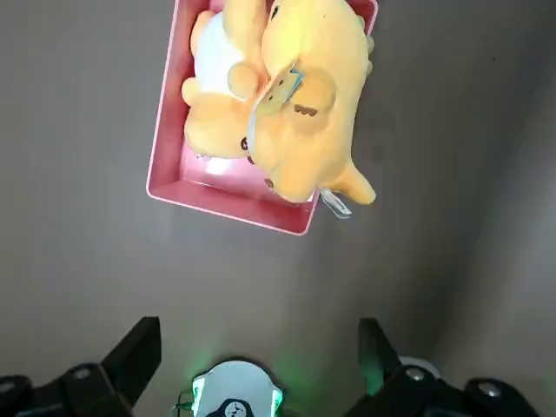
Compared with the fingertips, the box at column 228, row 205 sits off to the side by eight centimetres to the left.
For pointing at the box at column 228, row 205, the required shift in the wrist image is up.
